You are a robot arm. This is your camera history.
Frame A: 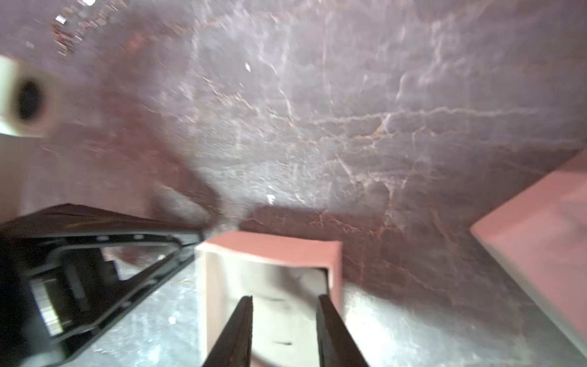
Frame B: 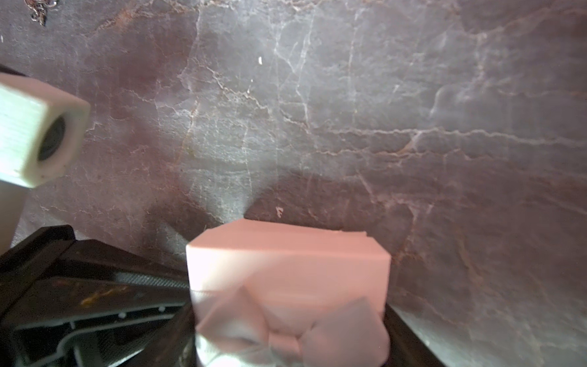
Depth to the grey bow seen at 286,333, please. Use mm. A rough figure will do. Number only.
76
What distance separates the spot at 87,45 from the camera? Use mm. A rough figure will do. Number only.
155
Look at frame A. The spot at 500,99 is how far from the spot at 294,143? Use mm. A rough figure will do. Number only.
97
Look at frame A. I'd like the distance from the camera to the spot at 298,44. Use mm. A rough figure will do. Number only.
132
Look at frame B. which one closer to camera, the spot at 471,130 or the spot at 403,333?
spot at 403,333
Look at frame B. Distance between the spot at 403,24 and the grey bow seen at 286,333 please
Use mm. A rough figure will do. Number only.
132
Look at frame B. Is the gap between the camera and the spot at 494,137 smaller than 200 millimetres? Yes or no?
yes
